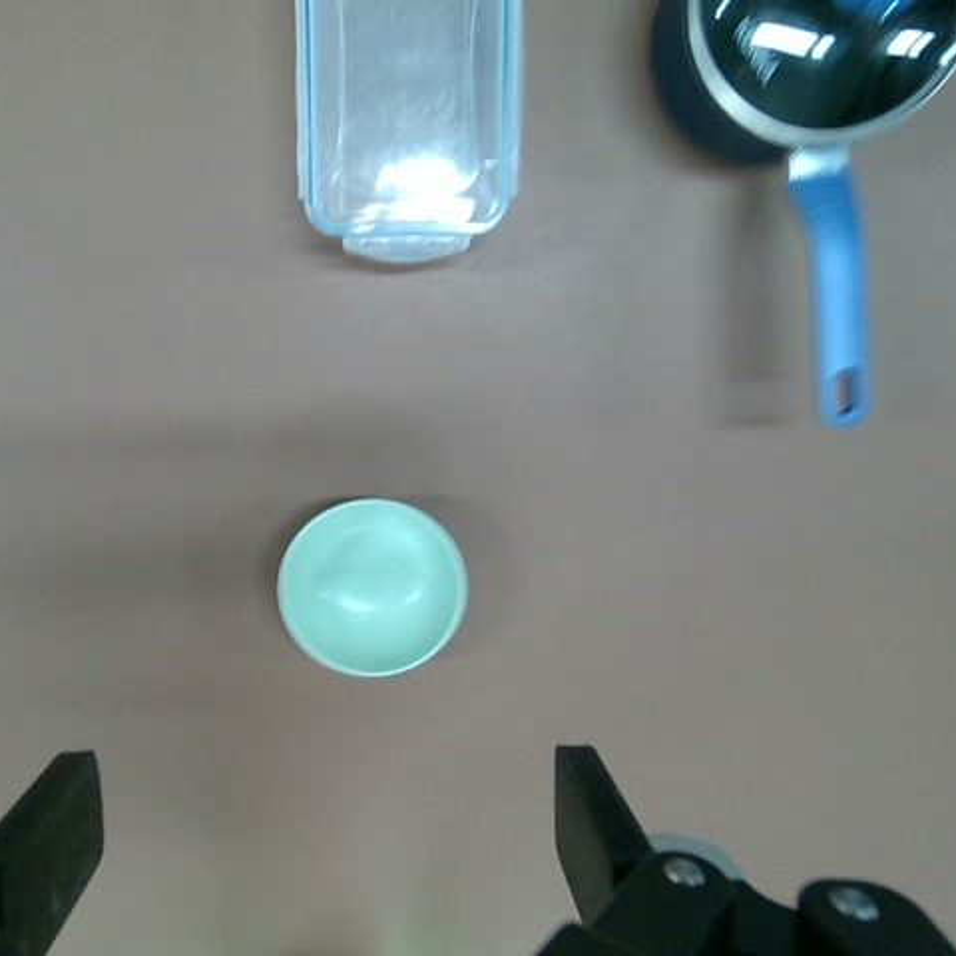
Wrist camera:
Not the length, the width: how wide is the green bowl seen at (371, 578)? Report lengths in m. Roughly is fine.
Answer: 0.14 meters
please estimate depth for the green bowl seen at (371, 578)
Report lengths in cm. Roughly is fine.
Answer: 61 centimeters
